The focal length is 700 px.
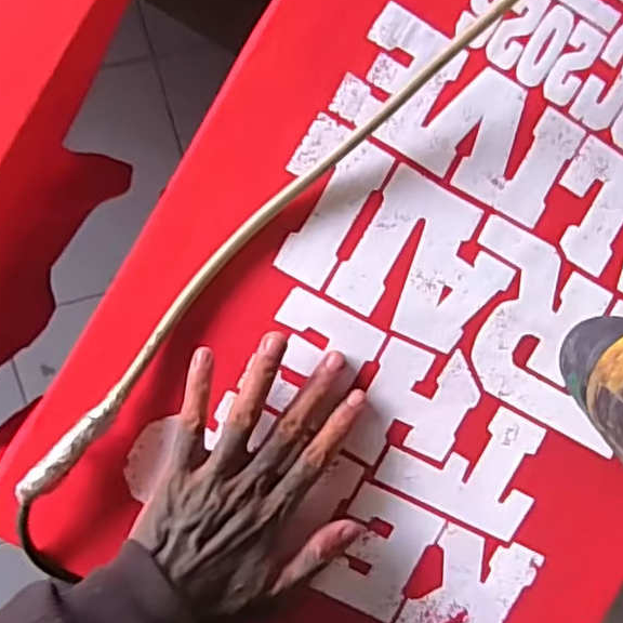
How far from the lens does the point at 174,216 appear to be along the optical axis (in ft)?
1.459

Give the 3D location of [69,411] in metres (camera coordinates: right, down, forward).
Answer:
(-0.144, 0.060, 0.436)

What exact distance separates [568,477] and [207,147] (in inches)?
12.74

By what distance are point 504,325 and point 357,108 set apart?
0.564ft

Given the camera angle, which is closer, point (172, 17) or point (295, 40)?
point (295, 40)

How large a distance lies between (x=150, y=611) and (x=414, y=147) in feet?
1.026

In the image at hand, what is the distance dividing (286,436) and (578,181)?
254 millimetres

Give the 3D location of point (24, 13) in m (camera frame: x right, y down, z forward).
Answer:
(-0.166, -0.175, 0.419)

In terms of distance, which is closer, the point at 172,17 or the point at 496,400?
the point at 496,400

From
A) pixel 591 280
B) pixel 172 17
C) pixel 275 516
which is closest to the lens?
pixel 275 516

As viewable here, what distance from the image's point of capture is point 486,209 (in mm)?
453

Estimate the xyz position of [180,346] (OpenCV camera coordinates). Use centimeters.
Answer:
(-8.0, 2.1, 44.4)

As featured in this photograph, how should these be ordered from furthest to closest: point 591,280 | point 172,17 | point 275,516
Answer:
point 172,17 → point 591,280 → point 275,516

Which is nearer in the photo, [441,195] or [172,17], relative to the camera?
[441,195]

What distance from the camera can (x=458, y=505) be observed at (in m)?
0.470

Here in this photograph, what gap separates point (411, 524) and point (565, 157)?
0.266m

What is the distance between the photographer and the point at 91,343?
441 millimetres

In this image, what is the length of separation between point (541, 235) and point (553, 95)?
92mm

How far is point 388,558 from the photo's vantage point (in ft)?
1.542

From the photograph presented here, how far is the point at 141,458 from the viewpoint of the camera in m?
0.453

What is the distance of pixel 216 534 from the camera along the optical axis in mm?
407

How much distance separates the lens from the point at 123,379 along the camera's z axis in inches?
17.09

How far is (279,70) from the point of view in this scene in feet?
1.431
